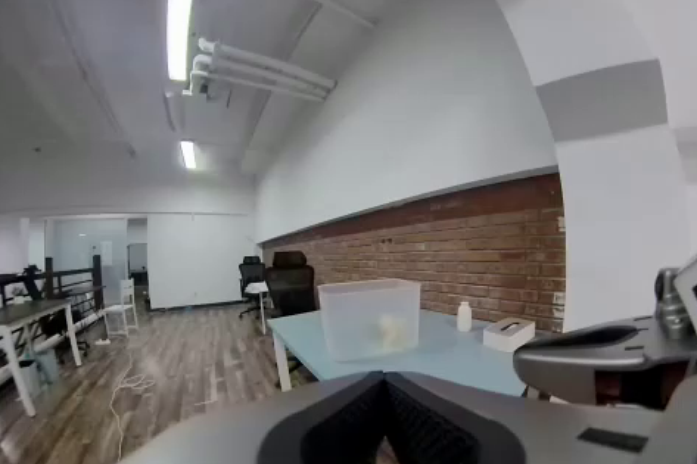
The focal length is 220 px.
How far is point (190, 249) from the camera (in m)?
3.670
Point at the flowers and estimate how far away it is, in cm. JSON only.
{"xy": [394, 329], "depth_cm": 74.9}
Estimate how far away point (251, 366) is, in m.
1.913
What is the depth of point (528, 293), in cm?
84.9
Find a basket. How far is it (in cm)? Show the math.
Location: (367, 317)
Endpoints: (322, 324), (419, 315)
Apparent size = √((419 - 322)² + (324 - 315)²) = 97 px
True size ≈ 33.7 cm
Depth = focal length × true size / apparent size = 220 × 33.7 / 97 = 76.4 cm
